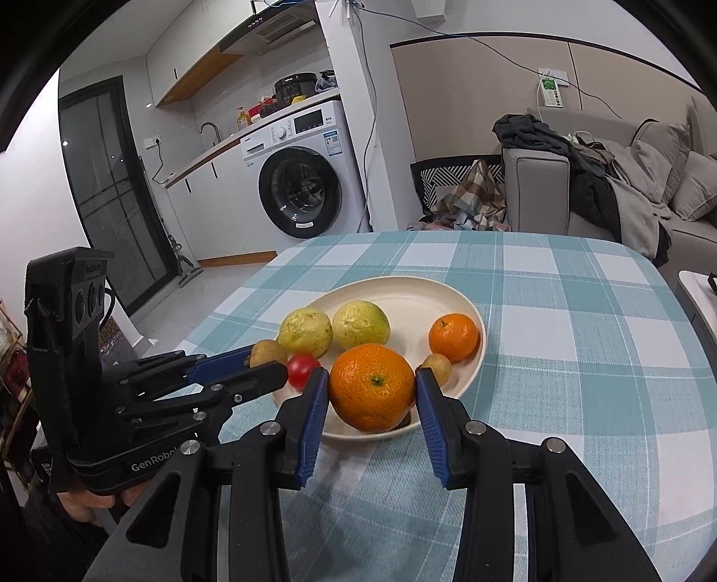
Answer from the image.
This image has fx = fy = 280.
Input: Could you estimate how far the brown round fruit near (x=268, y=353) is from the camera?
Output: Approximately 17.2 cm.
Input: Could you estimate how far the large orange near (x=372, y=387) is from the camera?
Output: Approximately 10.8 cm.
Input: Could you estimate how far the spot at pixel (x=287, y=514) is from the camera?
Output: Approximately 14.4 cm.
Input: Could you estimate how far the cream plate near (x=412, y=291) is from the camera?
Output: Approximately 29.6 cm.
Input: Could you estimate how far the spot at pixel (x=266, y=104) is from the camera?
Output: Approximately 120.0 cm.
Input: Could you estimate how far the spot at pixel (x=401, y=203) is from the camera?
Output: Approximately 123.3 cm.
